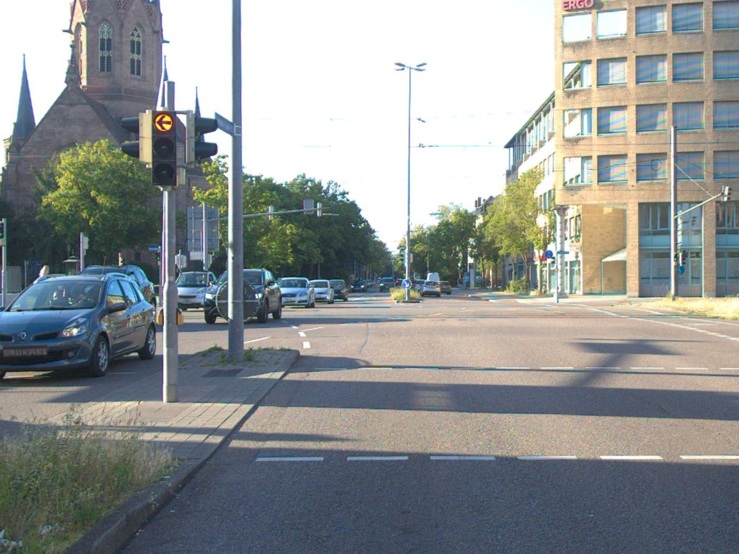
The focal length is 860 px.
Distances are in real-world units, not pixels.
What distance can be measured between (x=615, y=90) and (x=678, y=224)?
11.4 metres

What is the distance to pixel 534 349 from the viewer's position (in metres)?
15.8

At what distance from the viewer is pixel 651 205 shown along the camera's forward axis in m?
64.1

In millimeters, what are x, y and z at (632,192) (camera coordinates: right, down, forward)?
(19740, -6028, 63827)

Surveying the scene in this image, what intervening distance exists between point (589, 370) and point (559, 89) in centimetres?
5674

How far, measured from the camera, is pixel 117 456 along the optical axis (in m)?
6.25

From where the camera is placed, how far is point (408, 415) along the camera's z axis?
9099mm

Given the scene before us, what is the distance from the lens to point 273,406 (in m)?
9.75

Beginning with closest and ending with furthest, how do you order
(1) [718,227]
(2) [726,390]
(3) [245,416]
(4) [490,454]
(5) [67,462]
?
(5) [67,462], (4) [490,454], (3) [245,416], (2) [726,390], (1) [718,227]

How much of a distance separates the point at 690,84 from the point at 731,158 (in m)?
6.08

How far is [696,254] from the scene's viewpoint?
67417mm

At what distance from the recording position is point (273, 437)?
8.04 meters

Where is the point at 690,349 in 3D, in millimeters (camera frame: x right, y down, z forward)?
(5981, 1298, 15758)

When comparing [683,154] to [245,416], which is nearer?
[245,416]

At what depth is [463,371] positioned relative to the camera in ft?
42.0

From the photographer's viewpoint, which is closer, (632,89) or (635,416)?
(635,416)

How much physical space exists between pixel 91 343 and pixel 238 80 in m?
4.49

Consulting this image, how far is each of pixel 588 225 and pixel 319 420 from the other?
69741 mm

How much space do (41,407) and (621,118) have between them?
5995 centimetres

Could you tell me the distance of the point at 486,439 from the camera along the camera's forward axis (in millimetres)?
7852

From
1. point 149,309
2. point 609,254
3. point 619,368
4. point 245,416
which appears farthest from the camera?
point 609,254

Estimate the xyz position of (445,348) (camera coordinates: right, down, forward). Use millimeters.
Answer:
(1456, 1305, 16531)

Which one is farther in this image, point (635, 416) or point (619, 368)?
point (619, 368)
